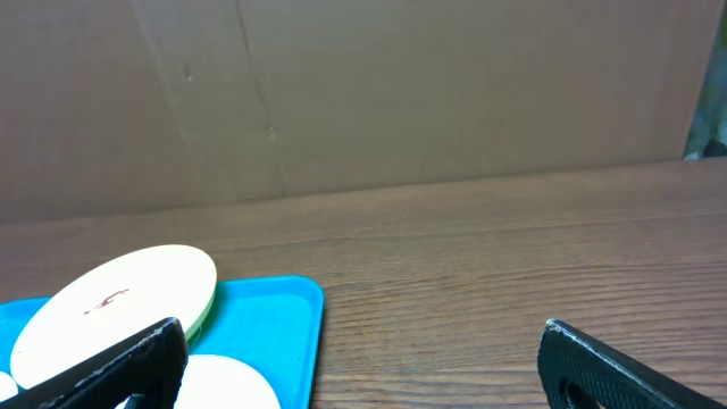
Of the tray at (278, 324) and the cardboard wall at (456, 92), the one in front from the camera's view is the tray.
The distance between the camera and the surface at (141, 275) comes out to 432 mm.
Of the surface at (551, 347) and the surface at (403, 96), nearest the camera position is the surface at (551, 347).
The camera sees the surface at (198, 124) at a depth of 593 mm.
Measured point to point, the cardboard wall at (456, 92) and the tray at (278, 324) are 404 mm apart.
